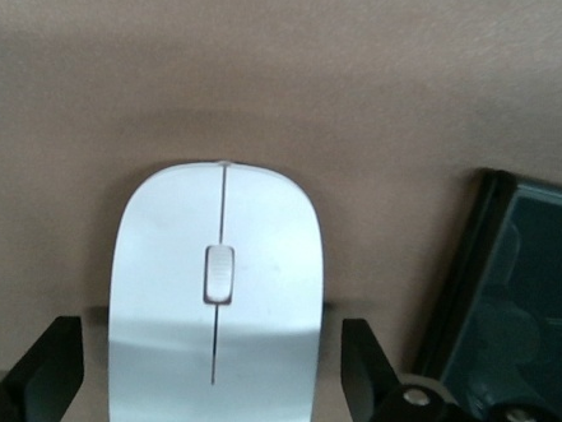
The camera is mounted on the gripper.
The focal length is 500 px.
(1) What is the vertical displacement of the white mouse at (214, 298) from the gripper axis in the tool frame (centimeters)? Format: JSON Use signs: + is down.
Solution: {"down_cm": -3.2}
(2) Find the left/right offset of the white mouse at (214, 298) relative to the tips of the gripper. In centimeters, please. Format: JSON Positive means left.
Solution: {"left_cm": -0.4}
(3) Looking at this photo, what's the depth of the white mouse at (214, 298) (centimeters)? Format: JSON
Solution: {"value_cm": 12.3}
